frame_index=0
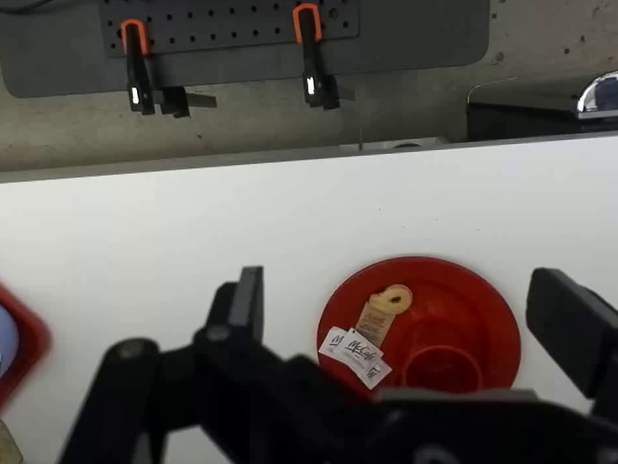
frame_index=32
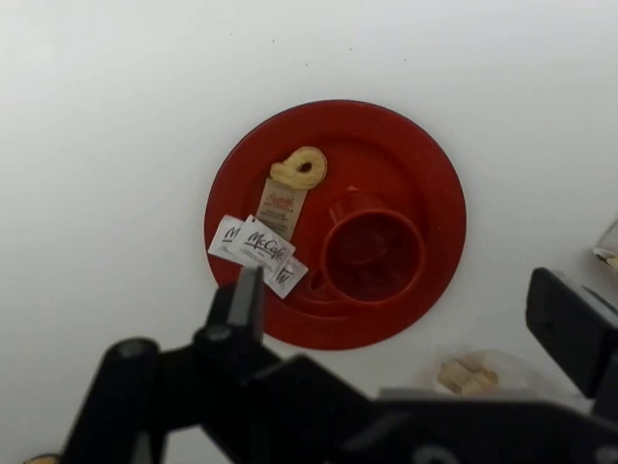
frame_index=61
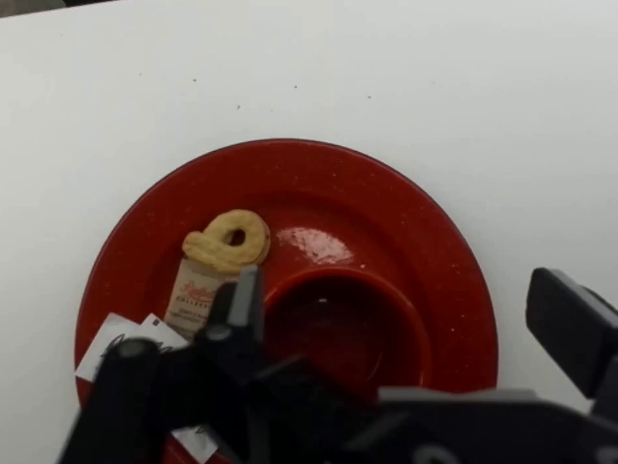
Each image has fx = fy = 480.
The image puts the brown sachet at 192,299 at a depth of 31 cm.
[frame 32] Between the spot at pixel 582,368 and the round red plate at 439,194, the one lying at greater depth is the round red plate at 439,194.
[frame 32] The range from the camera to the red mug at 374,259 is 49 cm.
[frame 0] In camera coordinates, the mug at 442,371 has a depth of 62 cm.
